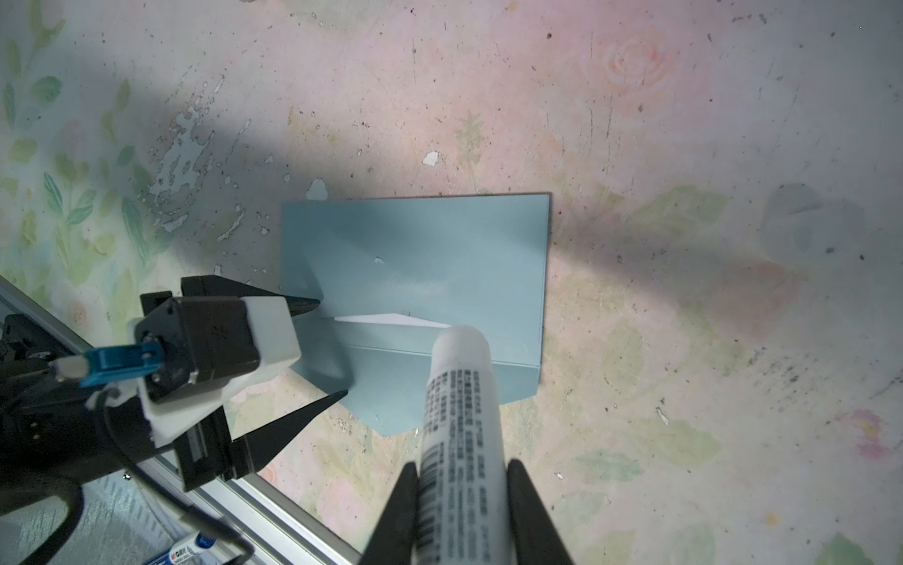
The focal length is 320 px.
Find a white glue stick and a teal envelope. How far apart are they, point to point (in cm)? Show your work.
White glue stick: pixel (462, 501), depth ≈ 6.9 cm
Teal envelope: pixel (437, 260), depth ≈ 23.8 cm
Difference across the image ≈ 6.8 cm
Depth difference = 23.8 − 6.9 = 16.9 cm
Distance = √(difference across the image² + depth difference²) = √(6.8² + 16.9²) = 18.2 cm
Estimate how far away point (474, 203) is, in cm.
22.8
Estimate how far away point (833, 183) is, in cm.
17.8
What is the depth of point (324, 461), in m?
0.276
